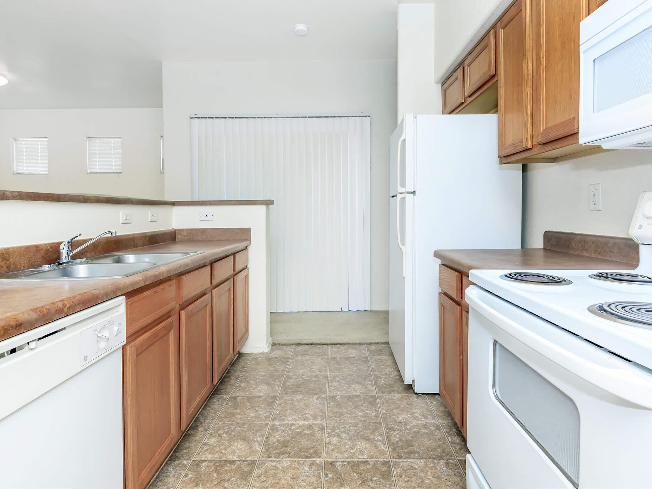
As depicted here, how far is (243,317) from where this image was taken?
9.32ft

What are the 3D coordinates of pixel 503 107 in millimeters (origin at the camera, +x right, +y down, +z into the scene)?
(913, -706, 1999)

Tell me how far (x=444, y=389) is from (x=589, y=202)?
44.5 inches

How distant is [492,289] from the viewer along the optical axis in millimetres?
1190

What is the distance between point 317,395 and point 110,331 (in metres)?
1.46

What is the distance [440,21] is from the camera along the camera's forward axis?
110 inches

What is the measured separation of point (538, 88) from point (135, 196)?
5.67 meters

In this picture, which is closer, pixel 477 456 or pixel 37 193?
pixel 477 456

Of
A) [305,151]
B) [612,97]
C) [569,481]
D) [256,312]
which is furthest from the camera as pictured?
[305,151]

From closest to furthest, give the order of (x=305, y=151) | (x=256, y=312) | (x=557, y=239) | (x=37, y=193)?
(x=37, y=193) → (x=557, y=239) → (x=256, y=312) → (x=305, y=151)

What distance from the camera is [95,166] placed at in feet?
19.1

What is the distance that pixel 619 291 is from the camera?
104cm

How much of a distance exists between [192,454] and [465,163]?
202 centimetres

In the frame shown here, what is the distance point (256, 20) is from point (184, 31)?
729 mm

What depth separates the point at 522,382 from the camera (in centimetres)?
102

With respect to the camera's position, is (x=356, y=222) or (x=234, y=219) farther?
(x=356, y=222)

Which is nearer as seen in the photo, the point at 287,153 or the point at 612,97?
the point at 612,97

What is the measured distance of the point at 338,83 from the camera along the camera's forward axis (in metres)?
4.28

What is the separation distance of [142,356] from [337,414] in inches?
44.7

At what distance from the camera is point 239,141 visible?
14.1ft

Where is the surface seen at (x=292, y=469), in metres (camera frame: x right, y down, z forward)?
(-0.14, 0.94, 1.62)

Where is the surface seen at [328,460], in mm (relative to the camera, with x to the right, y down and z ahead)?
(11, 936, 1676)

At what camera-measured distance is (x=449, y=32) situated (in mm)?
2590
